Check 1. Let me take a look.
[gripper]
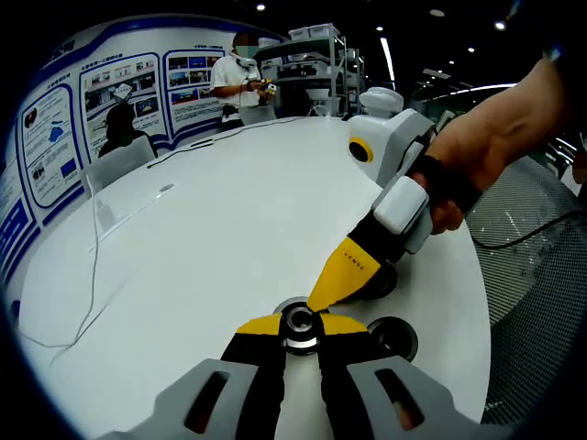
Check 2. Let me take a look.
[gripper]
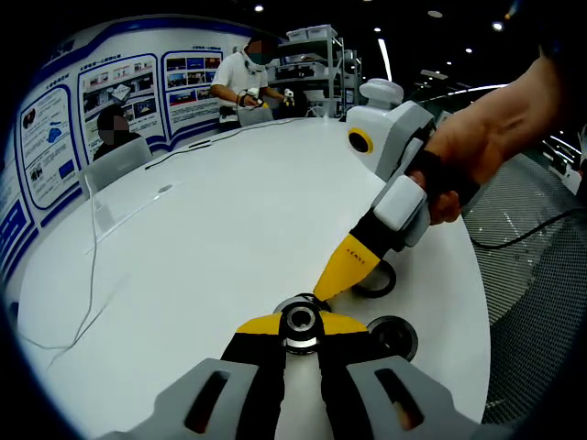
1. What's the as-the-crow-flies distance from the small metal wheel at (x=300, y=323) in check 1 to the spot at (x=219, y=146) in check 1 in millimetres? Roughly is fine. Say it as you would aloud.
seven hundred seventy millimetres
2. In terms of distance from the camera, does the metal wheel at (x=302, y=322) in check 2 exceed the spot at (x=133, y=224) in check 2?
no
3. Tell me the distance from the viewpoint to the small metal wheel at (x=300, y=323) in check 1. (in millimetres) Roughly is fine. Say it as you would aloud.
one hundred sixteen millimetres
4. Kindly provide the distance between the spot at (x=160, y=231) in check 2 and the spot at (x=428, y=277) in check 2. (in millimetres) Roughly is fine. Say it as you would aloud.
three hundred fifty-two millimetres
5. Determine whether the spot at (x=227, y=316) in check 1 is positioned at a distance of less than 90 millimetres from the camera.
no
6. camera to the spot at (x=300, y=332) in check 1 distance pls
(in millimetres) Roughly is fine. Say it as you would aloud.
one hundred six millimetres
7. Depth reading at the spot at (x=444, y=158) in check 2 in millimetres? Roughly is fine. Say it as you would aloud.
one hundred ten millimetres
